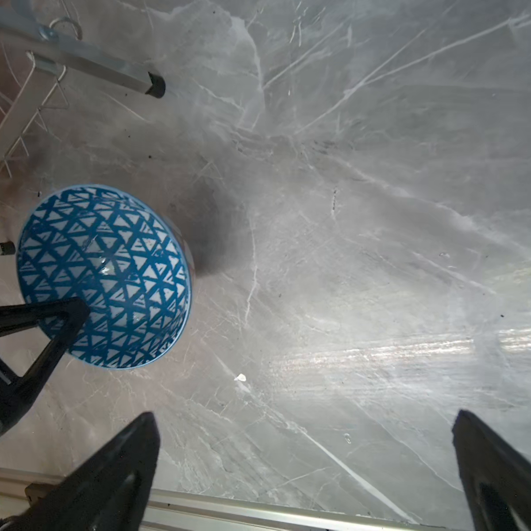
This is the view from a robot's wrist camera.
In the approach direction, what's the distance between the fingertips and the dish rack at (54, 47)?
150 millimeters.
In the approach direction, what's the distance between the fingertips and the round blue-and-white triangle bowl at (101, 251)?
143 millimeters.
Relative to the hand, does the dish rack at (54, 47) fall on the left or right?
Left.
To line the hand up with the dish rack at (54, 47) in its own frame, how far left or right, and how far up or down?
147 millimeters left, 113 millimeters up.
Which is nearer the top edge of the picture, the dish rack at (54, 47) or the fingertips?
The dish rack at (54, 47).
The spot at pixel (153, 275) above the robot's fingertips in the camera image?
Yes.
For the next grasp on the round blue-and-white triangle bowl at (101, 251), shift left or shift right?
Left.
